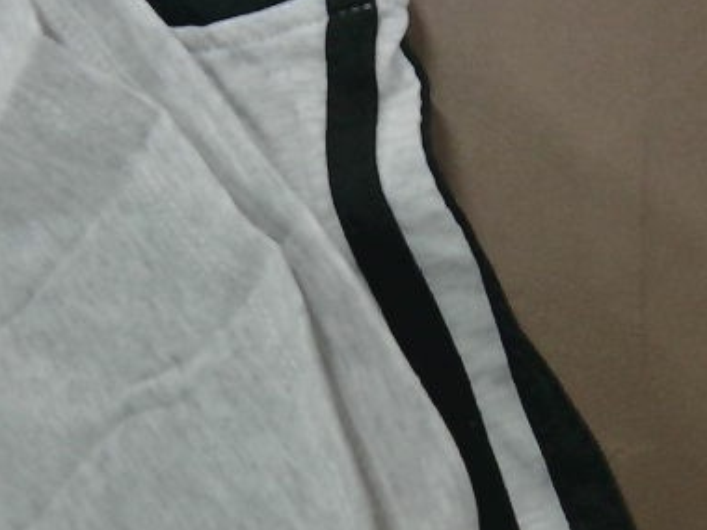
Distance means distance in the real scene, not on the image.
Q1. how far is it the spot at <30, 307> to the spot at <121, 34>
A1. 6.8 cm

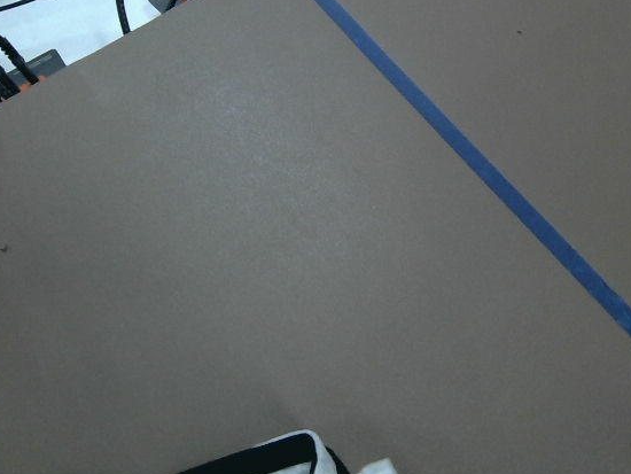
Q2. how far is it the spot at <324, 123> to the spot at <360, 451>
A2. 16.3 cm

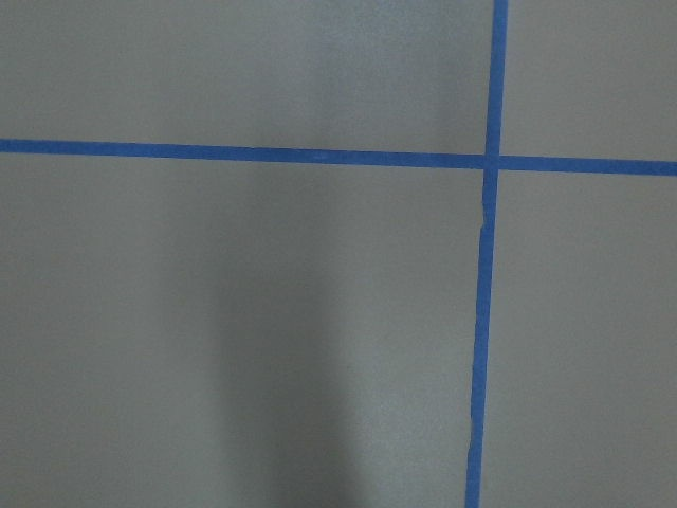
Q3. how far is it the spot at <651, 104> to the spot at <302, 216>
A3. 25.7 cm

